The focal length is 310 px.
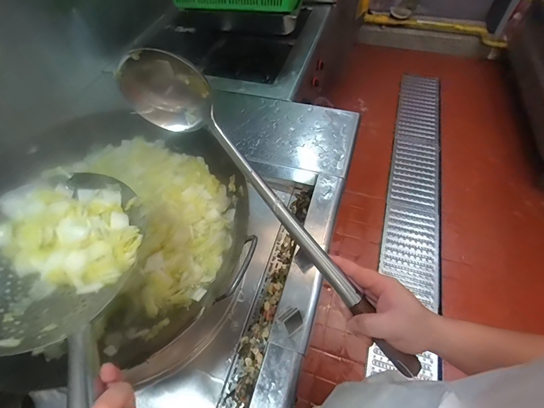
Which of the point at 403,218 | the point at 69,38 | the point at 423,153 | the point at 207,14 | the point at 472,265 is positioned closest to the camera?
the point at 69,38

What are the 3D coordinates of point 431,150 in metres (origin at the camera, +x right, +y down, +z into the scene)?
(0.973, -0.329, 1.880)

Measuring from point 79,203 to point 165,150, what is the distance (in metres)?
0.304

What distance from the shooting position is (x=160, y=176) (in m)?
0.702

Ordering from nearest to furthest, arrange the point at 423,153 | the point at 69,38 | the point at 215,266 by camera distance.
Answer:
the point at 215,266 < the point at 69,38 < the point at 423,153

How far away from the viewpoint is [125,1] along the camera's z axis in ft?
3.914

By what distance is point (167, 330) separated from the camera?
1.672 feet

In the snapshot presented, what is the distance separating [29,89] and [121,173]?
50.4cm

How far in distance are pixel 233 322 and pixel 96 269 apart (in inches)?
14.03

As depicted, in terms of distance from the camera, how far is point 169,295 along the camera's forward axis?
555mm

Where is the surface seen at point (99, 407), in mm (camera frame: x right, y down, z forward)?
(-141, 166, 250)

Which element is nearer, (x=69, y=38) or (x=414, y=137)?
(x=69, y=38)

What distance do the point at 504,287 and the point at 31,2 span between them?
2.073 m

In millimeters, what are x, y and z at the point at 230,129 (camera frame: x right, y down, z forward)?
(-132, -235, 975)

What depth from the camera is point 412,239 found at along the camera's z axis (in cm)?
159.5

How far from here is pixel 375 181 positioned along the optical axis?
1794mm

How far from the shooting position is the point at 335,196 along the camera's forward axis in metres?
0.826

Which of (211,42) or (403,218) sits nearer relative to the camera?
(211,42)

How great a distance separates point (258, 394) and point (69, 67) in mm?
1108

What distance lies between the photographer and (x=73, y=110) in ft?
3.303

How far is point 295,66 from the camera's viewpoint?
1.159 meters

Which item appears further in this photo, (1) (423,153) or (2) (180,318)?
(1) (423,153)

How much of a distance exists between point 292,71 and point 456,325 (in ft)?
3.371
